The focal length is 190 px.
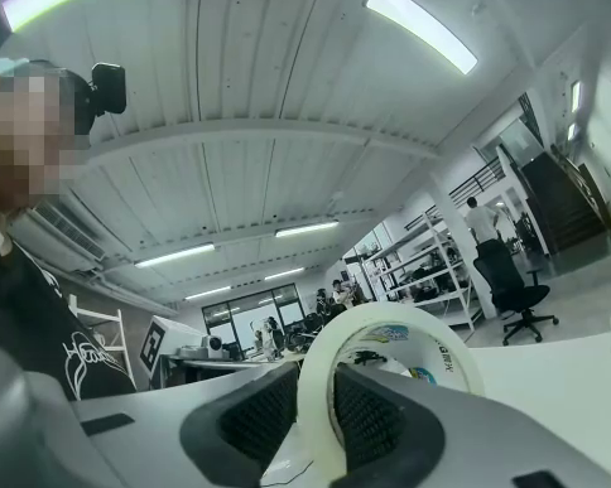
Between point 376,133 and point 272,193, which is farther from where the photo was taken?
point 272,193

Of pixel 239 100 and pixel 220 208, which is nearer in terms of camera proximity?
pixel 239 100

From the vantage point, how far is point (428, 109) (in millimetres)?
1523

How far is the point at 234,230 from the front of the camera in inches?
100.24

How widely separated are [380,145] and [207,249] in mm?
2206

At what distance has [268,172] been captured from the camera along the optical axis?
1.848 meters

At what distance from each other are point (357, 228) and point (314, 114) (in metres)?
2.746

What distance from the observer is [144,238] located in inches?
76.07

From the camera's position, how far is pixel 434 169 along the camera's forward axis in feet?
7.366

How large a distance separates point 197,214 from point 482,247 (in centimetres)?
295.8

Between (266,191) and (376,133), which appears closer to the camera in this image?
(376,133)

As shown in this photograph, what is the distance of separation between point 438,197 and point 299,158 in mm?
1880

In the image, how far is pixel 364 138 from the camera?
1.612 metres

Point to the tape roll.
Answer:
(388, 339)

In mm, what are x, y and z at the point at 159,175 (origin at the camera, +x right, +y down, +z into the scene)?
(-1215, -593, 1375)

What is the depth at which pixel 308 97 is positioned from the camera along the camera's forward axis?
4.124 feet

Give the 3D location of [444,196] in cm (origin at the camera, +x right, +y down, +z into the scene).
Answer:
(181.7, -68.3, 213.4)

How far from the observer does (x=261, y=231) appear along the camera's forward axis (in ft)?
8.772
